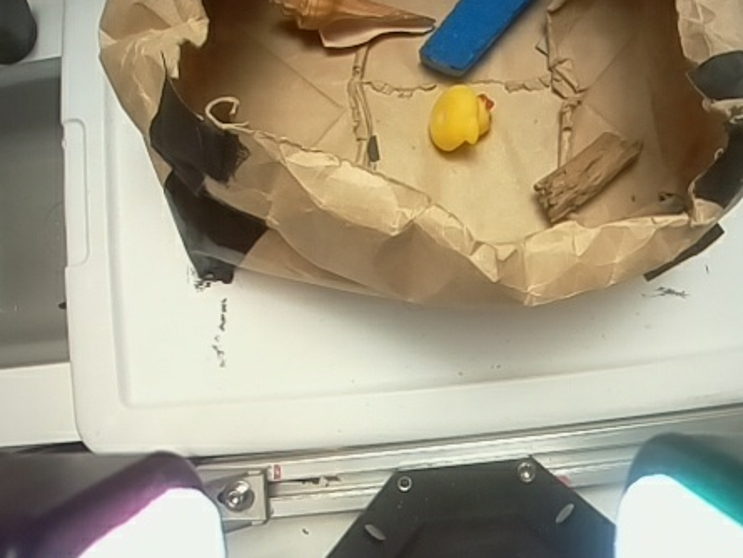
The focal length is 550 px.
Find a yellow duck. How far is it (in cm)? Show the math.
Position in the image: (459, 117)
Opposite edges: (443, 149), (475, 92)
Apparent span = √((475 − 443)² + (149 − 92)²) = 65 px
Actual span ≈ 3.2 cm
Distance from the camera = focal length × actual span / apparent span = 550 × 3.2 / 65 = 27.1 cm
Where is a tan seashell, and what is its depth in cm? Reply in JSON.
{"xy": [323, 0], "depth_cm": 27.4}
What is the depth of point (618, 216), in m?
0.282
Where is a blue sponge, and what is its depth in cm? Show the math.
Position in the image: (493, 0)
Opposite edges: (459, 0), (499, 35)
Apparent span = √((499 − 459)² + (35 − 0)²) = 53 px
Actual span ≈ 2.8 cm
Distance from the camera = focal length × actual span / apparent span = 550 × 2.8 / 53 = 29.1 cm
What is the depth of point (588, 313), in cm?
28.4
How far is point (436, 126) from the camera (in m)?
0.281
